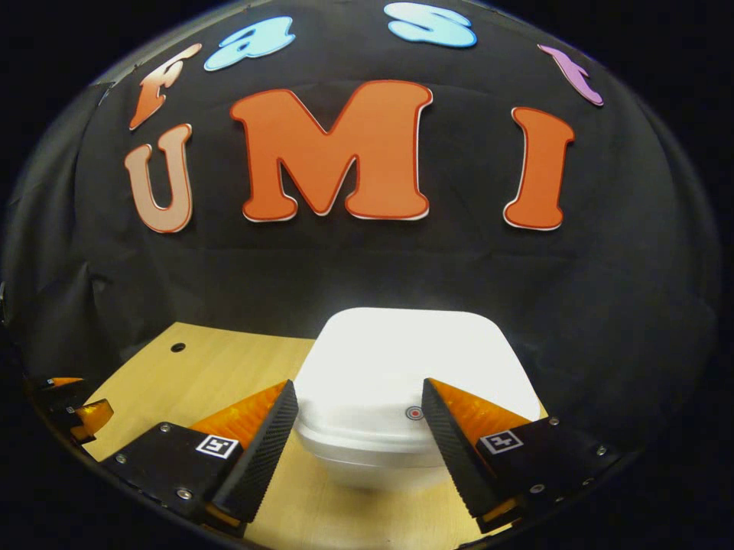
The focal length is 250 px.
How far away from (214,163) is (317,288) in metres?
0.355

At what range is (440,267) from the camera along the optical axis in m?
0.451

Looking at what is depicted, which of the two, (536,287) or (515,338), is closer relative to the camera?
(536,287)

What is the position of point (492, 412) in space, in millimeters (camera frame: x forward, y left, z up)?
(91, -63, -75)

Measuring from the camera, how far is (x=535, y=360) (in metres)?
0.548

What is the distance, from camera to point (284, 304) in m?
0.540

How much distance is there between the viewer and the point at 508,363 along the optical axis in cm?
18.9

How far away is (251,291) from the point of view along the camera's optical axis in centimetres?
52.5

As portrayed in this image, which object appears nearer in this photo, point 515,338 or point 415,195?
point 415,195

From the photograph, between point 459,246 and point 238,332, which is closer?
point 459,246

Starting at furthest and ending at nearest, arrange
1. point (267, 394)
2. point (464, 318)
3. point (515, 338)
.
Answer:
point (515, 338) > point (464, 318) > point (267, 394)

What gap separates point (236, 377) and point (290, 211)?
42.7cm

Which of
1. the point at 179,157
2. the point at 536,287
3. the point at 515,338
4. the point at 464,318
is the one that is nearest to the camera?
the point at 464,318

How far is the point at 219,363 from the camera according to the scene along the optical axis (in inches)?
19.27

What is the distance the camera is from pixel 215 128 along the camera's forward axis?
30.1 cm

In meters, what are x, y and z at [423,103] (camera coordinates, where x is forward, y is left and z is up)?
(0.276, -0.089, 0.292)

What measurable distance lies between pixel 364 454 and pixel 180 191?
1.866 feet

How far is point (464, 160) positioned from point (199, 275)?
2.063ft

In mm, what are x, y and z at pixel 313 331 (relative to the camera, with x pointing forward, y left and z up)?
(592, 132, -161)

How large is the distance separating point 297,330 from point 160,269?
44.7 centimetres

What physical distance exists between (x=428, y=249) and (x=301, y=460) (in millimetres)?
474

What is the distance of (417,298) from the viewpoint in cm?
49.7

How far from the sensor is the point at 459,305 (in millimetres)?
505
